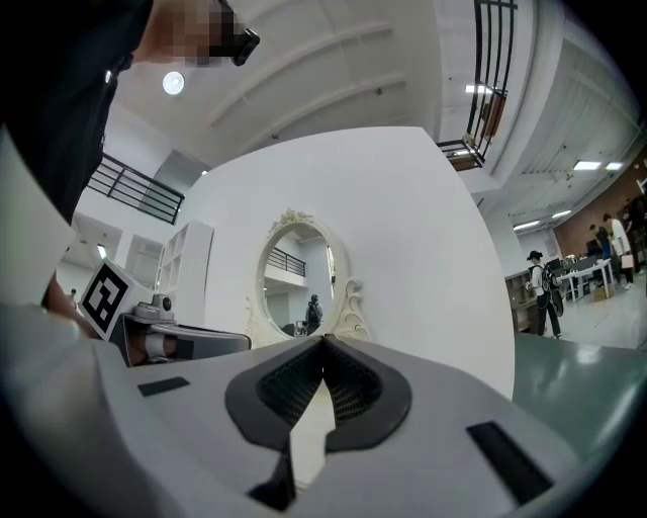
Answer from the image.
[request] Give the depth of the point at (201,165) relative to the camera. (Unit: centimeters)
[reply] 332.2cm
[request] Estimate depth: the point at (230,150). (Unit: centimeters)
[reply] 362.8cm
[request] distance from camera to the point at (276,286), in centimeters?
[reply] 81.2cm
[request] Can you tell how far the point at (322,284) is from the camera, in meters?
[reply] 0.696m
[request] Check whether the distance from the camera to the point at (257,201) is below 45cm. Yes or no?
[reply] No
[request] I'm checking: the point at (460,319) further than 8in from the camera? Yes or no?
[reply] Yes
